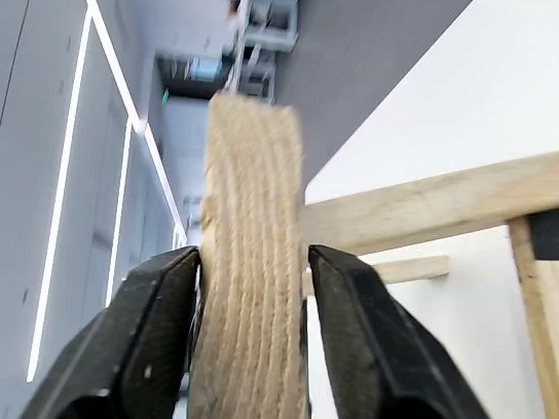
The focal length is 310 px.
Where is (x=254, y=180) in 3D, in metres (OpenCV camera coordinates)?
(-0.009, -0.010, 0.105)

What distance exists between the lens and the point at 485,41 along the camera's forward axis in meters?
0.309

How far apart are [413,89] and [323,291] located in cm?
38.6

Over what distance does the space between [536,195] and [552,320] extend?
0.050 m

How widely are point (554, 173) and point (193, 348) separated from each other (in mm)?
143

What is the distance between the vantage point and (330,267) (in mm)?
81

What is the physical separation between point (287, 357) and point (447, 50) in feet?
1.259

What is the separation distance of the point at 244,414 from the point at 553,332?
12.6cm

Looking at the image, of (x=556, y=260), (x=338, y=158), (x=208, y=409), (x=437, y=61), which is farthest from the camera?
(x=338, y=158)

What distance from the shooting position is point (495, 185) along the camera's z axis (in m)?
0.123

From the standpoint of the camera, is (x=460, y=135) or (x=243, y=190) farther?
(x=460, y=135)

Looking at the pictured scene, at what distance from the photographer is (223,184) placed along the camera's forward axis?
0.103 m

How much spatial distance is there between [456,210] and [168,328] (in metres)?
0.108

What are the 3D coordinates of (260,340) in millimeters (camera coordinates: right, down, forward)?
(-5, 36, 82)

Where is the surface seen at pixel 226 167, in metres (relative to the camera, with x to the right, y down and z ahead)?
(-0.018, -0.014, 0.106)

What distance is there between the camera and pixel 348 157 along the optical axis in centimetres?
54.9

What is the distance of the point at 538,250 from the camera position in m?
0.132

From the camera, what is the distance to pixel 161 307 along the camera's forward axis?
65mm

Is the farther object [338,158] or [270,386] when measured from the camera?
[338,158]

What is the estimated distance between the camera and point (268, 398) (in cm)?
7.7

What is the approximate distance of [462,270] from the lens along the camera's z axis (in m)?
0.291

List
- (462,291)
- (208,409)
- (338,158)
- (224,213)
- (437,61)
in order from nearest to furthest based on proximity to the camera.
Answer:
(208,409), (224,213), (462,291), (437,61), (338,158)
